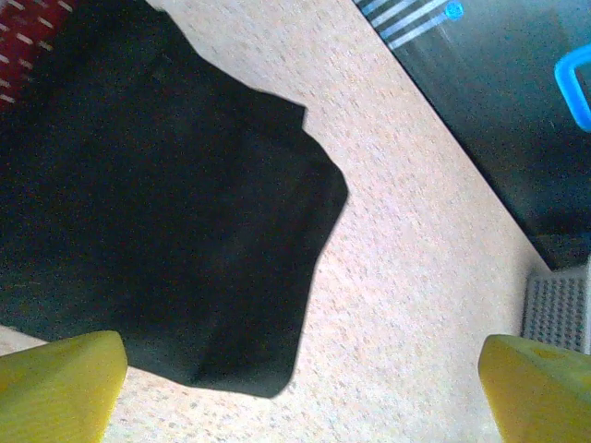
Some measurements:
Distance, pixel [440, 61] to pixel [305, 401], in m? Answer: 0.422 m.
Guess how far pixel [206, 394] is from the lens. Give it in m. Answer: 0.272 m.
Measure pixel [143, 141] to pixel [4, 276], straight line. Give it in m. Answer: 0.096 m.
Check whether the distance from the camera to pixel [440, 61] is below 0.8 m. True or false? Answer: True.
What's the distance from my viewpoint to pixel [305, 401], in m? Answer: 0.330 m.
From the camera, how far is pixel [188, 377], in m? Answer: 0.217 m.
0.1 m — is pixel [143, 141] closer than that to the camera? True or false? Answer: False.
